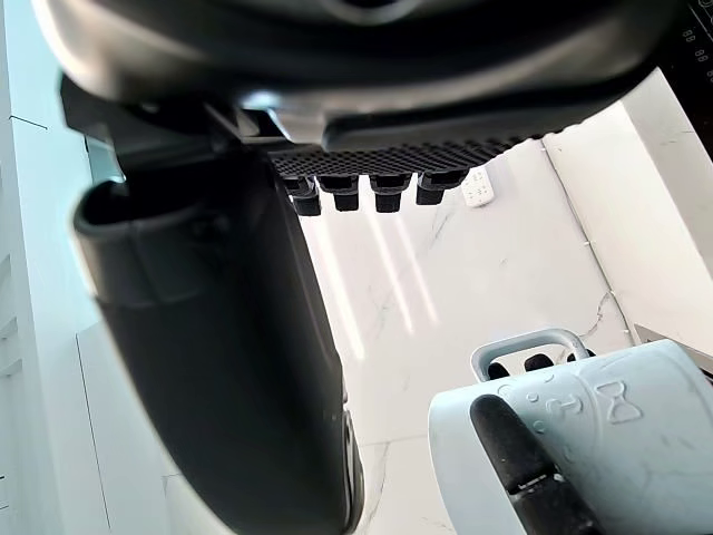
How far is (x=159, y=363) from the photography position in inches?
2.01

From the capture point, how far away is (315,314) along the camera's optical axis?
0.231 feet

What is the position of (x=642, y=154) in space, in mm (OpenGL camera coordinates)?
(278, 117, -333)

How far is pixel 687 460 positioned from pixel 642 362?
0.087 ft

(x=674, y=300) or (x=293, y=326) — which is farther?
(x=674, y=300)

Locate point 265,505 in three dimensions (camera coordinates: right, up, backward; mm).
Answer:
(-18, -44, -63)

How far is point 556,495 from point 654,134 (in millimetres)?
401

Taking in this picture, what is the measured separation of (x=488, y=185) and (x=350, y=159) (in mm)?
969

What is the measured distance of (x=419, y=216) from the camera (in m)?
1.06

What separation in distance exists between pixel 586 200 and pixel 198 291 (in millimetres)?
643

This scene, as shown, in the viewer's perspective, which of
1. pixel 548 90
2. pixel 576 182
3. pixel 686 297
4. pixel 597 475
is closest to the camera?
pixel 548 90

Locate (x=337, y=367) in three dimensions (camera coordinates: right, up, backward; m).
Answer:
(-0.006, -0.022, -0.079)

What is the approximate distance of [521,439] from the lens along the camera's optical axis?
84 millimetres

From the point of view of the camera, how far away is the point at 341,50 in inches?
1.77

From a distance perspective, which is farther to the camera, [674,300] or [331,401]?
[674,300]

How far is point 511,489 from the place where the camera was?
7.8 cm

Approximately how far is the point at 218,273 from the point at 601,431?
0.10m

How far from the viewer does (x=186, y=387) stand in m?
0.05

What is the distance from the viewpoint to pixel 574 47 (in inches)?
1.88

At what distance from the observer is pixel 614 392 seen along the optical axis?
3.70 inches

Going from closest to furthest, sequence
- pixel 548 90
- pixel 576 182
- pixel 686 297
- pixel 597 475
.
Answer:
pixel 548 90 < pixel 597 475 < pixel 686 297 < pixel 576 182

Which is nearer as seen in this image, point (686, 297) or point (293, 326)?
point (293, 326)
